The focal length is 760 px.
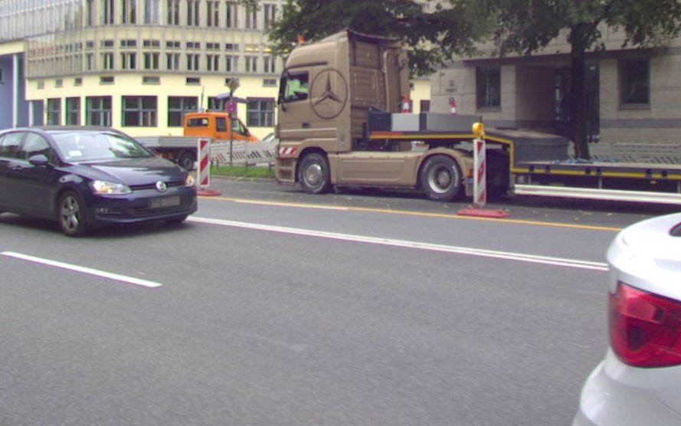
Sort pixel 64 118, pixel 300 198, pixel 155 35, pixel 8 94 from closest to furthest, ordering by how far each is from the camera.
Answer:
1. pixel 300 198
2. pixel 155 35
3. pixel 64 118
4. pixel 8 94

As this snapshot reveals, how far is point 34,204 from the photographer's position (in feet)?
35.0

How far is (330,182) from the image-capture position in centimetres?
1779

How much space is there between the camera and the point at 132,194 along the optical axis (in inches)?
441

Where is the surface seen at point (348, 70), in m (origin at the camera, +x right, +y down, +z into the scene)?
(0.19, -3.18, 17.45)

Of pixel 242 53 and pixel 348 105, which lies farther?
pixel 242 53

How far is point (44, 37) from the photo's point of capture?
52.0 metres

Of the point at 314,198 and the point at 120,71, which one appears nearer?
the point at 314,198

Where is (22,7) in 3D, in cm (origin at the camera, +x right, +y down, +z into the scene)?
(-2262, -1421, 5385)

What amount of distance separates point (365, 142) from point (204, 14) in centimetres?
3266

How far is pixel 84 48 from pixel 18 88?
49.7 ft

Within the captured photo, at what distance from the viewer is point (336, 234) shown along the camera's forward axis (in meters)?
10.8

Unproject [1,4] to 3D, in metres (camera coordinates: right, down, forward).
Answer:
(-25.06, -14.90, 55.90)

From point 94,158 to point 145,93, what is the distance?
3677 cm

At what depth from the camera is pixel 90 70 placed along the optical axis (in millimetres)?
48426

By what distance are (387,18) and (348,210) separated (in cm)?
672

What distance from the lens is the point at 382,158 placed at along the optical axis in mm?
18417

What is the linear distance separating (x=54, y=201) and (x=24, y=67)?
54.8 metres

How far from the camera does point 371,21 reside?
20.7m

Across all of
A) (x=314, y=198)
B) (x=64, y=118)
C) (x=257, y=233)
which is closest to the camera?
(x=257, y=233)

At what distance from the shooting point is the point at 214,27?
48.3 metres

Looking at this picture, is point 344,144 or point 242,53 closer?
point 344,144

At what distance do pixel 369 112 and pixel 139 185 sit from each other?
318 inches
